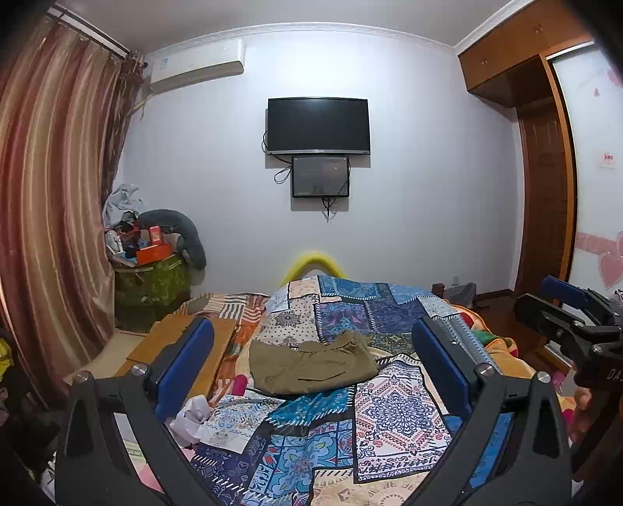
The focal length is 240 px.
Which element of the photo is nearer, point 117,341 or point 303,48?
point 117,341

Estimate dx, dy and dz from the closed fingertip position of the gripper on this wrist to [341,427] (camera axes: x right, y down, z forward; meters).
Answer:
(0.051, 0.285, 0.214)

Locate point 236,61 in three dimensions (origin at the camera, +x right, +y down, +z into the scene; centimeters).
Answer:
(-58.2, -143.1, 132.5)

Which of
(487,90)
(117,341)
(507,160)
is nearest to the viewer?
(117,341)

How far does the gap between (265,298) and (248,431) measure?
0.82 metres

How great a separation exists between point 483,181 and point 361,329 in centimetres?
189.7

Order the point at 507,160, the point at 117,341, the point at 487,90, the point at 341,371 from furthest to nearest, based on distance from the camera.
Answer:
1. the point at 507,160
2. the point at 487,90
3. the point at 117,341
4. the point at 341,371

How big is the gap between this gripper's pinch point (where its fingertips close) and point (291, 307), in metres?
0.81

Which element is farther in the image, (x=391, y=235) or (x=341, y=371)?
(x=391, y=235)

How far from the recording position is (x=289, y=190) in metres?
1.69

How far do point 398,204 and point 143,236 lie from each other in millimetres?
1915

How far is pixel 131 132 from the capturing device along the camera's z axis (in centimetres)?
148.8

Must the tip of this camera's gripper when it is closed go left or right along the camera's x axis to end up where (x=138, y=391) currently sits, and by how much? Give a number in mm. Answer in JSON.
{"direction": "left", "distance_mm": 60}

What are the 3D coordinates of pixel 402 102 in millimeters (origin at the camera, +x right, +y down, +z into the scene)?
(716, -1188, 1567)

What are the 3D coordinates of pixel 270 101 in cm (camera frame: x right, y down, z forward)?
(-30.8, -107.7, 147.5)

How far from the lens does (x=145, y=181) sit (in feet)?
5.21

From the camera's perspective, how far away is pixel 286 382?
518 mm

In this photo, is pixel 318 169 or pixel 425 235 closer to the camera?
pixel 318 169

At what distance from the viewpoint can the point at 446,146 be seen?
5.429 ft

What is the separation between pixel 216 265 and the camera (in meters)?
1.77

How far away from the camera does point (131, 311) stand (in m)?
1.34

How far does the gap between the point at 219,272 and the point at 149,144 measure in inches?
50.27

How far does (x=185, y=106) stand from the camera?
1496mm

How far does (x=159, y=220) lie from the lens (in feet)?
4.74

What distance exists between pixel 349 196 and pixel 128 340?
66.96 inches

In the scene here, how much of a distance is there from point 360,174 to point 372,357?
141.9 centimetres

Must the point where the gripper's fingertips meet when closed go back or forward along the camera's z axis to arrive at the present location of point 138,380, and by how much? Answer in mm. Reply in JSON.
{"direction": "back", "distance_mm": 71}
